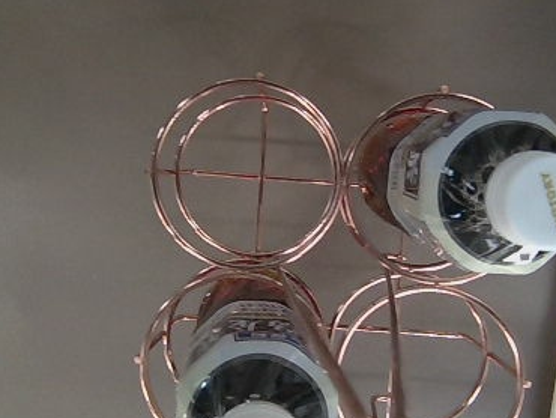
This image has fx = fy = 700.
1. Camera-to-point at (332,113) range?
44.1 cm
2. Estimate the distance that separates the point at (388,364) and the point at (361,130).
16.4 cm
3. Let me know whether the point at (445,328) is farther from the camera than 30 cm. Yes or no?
yes
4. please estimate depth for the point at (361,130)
44.2 cm
